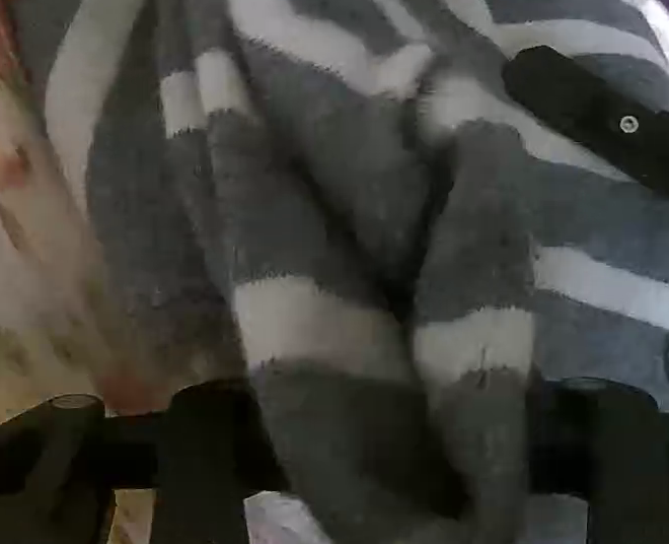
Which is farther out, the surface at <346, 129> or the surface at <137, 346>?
the surface at <137, 346>

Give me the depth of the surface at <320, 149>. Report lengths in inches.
4.4 inches

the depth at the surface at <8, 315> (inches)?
4.8 inches

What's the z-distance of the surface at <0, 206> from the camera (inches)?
4.9 inches

